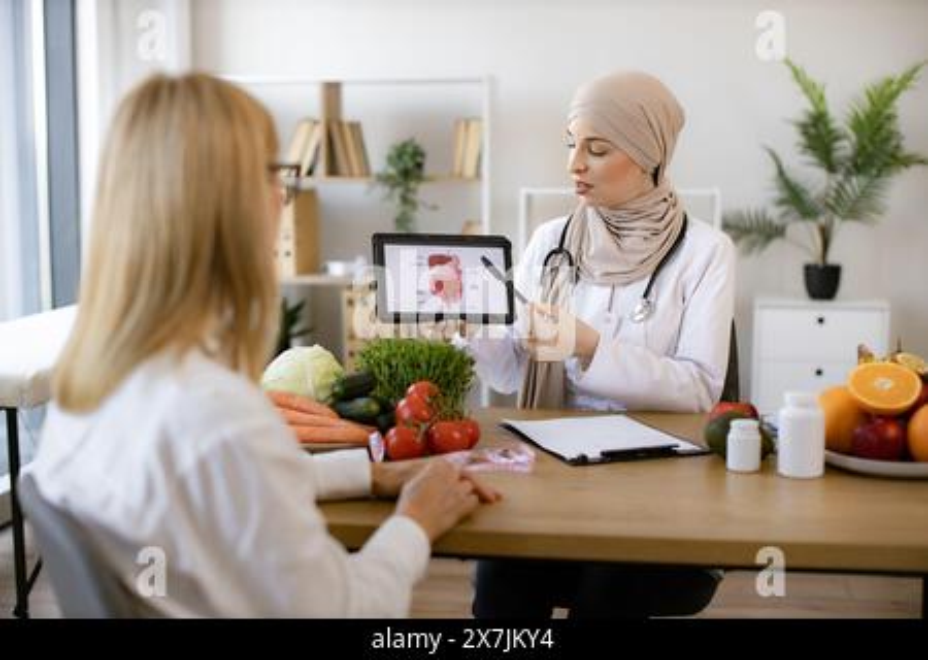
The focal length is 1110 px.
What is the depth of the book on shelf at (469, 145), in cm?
482.4
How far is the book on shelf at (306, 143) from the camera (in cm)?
482.8
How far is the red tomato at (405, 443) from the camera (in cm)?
166.6
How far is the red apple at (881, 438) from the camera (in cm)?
161.9
